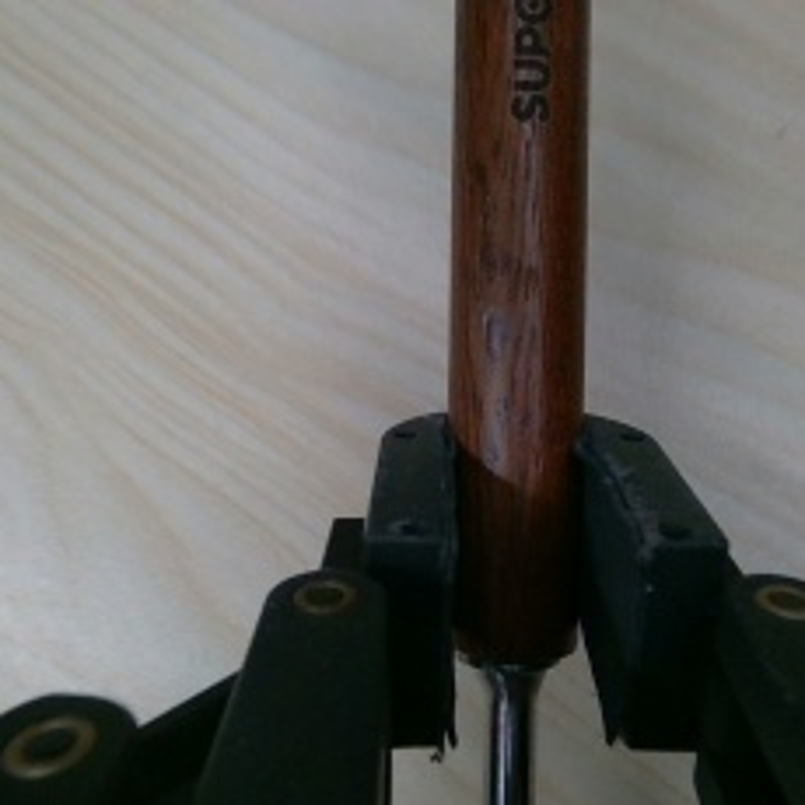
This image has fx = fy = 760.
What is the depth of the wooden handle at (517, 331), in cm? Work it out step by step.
True size ≈ 1.5 cm
Edge pixels: (453, 331), (583, 333)
Size in pixels = √((583 − 453)² + (333 − 331)²) = 130 px
Distance = focal length × true size / size in pixels = 760 × 1.5 / 130 = 8.8 cm
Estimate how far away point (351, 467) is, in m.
0.14
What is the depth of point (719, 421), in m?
0.14
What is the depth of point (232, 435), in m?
0.15
